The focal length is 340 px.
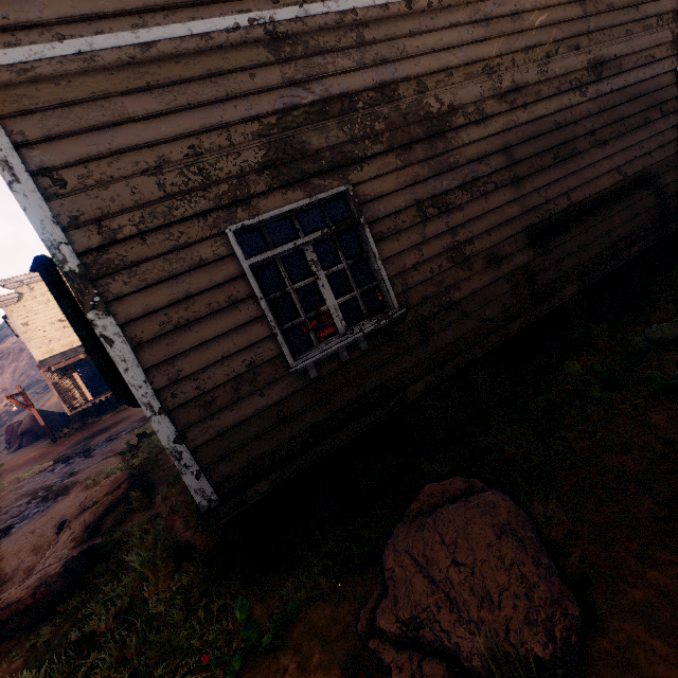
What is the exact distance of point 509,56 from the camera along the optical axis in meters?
4.38

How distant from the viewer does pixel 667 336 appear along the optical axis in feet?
14.4

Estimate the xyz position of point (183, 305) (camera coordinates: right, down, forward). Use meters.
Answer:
(-1.41, -0.30, 3.09)

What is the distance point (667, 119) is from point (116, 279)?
338 inches

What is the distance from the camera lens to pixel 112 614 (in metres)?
3.96

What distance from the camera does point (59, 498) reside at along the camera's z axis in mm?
8812

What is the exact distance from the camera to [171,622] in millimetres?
3348

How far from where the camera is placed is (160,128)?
2943 millimetres

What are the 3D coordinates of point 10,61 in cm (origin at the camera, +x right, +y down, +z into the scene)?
(-247, -208, 254)

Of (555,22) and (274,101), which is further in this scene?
(555,22)

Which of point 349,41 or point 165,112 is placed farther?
point 349,41

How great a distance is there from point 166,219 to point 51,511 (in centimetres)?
912

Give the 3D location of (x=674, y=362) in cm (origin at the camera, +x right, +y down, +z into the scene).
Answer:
(400, 28, 405)

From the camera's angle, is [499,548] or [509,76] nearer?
[499,548]

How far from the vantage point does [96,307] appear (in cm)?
281

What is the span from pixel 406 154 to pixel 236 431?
3.54 meters

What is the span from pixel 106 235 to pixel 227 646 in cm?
371

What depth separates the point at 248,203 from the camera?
3254 mm

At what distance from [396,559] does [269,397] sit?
1.85m

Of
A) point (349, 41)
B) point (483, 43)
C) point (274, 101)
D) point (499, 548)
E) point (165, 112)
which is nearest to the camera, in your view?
point (499, 548)

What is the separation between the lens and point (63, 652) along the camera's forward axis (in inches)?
139

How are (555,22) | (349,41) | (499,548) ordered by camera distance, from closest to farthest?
(499,548) → (349,41) → (555,22)

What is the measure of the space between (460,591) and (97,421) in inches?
845
